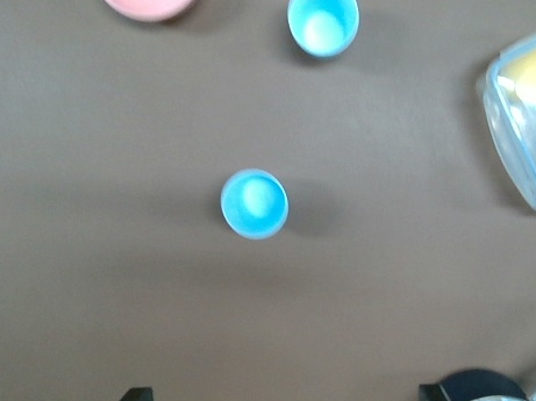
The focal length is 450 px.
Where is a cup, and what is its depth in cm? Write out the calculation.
Location: (323, 9)
Opposite edges: (287, 16), (358, 16)
Apparent span = 358 − 287 = 71 px
Physical span ≈ 8.2 cm
Distance = focal length × physical span ÷ apparent span = 450 × 8.2 ÷ 71 = 52.0 cm
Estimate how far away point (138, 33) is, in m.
0.566
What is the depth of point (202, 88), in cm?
57.7
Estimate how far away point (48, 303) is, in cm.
63.5
